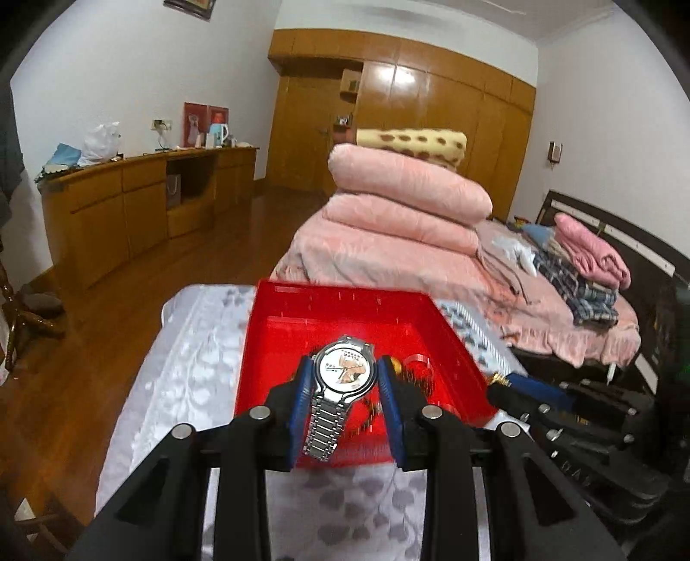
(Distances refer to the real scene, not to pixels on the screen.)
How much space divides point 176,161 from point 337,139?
1.44 meters

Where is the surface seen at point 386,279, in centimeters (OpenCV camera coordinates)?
(12.9, -4.4, 82.0)

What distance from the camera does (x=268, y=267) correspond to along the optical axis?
1535 mm

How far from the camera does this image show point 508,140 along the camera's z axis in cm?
250.8

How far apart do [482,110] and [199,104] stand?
10.477ft

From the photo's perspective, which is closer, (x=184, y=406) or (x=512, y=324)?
(x=184, y=406)

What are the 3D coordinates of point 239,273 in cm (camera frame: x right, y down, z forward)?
(-59.8, -11.7, 141.3)

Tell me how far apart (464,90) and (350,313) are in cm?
350.4

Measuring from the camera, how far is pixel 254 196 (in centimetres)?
295.1

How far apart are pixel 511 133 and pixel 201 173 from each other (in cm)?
357.1

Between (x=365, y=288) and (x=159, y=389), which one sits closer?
(x=159, y=389)

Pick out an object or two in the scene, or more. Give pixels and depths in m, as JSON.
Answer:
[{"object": "red tray", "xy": [301, 319], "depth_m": 0.383}, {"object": "wooden sideboard", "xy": [142, 202], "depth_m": 1.170}, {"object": "silver wristwatch", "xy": [342, 370], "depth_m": 0.118}]

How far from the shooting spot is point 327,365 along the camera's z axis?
0.12 m

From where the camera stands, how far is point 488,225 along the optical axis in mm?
1836

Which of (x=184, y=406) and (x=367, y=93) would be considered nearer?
(x=184, y=406)

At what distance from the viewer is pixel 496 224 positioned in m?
2.04

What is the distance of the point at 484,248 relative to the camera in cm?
99.0

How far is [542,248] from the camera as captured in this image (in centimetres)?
113.0
